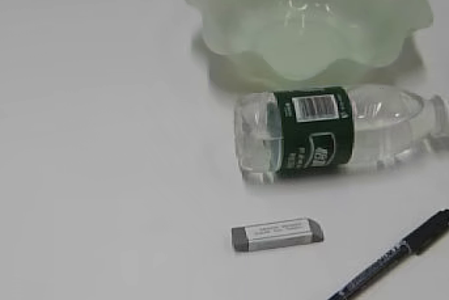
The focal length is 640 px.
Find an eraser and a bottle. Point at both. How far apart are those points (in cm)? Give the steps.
Eraser: at (297, 231), depth ~ 44.5 cm
Bottle: at (289, 131), depth ~ 45.6 cm
Gap in the image plane ~ 7.0 cm
Depth gap = 45.6 - 44.5 = 1.1 cm
Distance = sqrt(gap in the image plane**2 + depth gap**2) = sqrt(7.0**2 + 1.1**2) = 7.1 cm
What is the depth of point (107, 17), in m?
0.631
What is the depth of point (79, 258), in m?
0.438
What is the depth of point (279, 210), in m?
0.470
